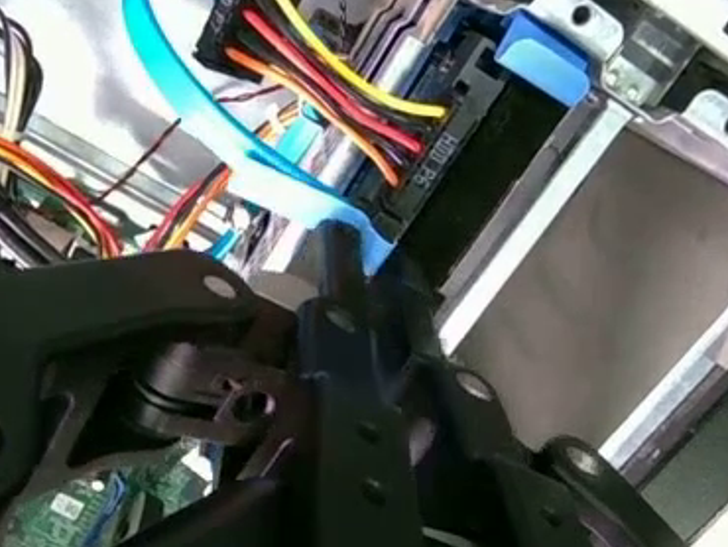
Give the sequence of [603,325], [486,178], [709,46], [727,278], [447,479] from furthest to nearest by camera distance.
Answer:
1. [603,325]
2. [727,278]
3. [486,178]
4. [709,46]
5. [447,479]

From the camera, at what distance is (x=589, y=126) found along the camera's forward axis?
152 millimetres

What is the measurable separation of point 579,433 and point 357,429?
13.8cm

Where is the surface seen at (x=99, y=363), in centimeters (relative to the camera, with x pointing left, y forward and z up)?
(3.2, 9.2, -1.1)

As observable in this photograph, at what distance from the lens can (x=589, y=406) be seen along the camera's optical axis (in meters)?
0.218

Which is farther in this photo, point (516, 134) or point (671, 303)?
point (671, 303)

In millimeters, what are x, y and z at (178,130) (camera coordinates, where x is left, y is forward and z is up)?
(71, 299, 54)

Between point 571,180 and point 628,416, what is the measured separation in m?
0.050

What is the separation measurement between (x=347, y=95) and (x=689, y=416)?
92 mm

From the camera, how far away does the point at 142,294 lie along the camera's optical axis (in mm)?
100

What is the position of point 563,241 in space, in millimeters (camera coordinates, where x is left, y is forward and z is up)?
(-71, 286, 11)

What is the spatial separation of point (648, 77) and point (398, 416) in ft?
0.283

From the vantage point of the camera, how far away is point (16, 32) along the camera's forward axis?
0.239m

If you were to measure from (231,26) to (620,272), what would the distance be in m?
0.143

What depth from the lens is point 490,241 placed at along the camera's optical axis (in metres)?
0.162

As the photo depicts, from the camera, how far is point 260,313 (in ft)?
0.382

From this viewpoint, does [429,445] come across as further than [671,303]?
No

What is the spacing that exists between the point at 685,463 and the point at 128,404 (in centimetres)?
11.2

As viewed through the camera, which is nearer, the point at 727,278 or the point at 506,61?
the point at 506,61

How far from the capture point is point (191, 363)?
106mm

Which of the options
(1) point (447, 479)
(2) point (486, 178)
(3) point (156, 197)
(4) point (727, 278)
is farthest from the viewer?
(3) point (156, 197)

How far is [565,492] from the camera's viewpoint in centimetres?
9.9

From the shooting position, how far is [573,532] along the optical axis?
91mm
